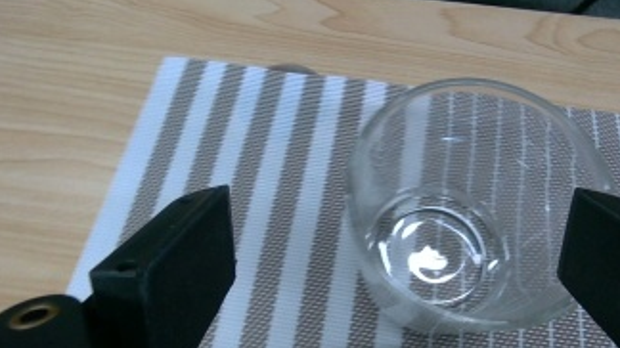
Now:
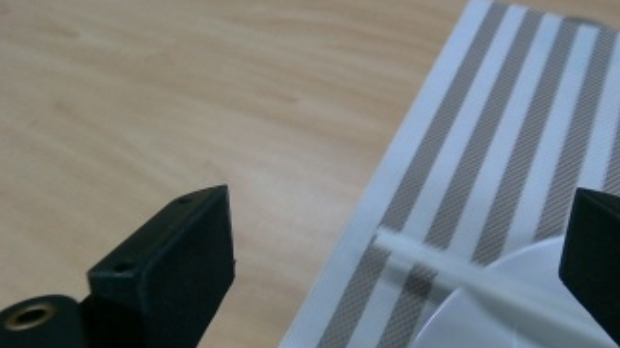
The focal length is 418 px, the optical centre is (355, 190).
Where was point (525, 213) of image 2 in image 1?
[222, 345]
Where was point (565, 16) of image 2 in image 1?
[269, 66]
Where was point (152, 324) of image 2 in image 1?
on the gripper
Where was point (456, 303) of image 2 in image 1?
out of view
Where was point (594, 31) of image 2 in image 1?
[301, 78]
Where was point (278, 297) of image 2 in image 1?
out of view
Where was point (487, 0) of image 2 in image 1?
[182, 60]
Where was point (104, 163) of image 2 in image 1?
out of view
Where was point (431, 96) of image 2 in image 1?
[116, 211]
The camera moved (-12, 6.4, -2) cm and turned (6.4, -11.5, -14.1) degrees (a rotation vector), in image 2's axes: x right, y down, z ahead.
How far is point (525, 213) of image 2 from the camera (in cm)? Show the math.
Match in image 1: (222, 345)
Lens distortion: small
With the camera's turn undone = (222, 345) rotated by (-6.4, 11.5, 14.1) degrees = (267, 363)
Disparity in x = 267 - 525 = -258 px
Pixels from centre = 267 - 355 = -88 px
Depth = (focal length * move right - pixels from centre * move ahead) / disparity = (418 * (-12) - (-88) * (-2)) / (-258) = (-5016 - 176) / (-258) = -5192 / (-258) = 20.1 cm
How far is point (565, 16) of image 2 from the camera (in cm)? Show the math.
Match in image 1: (269, 66)
Lens distortion: small
With the camera's turn undone = (269, 66) rotated by (-6.4, 11.5, 14.1) degrees = (380, 110)
Disparity in x = 380 - 565 = -185 px
Pixels from centre = 380 - 355 = 25 px
Depth = (focal length * move right - pixels from centre * move ahead) / disparity = (418 * (-12) - 25 * (-2)) / (-185) = (-5016 - (-50)) / (-185) = -4966 / (-185) = 26.8 cm
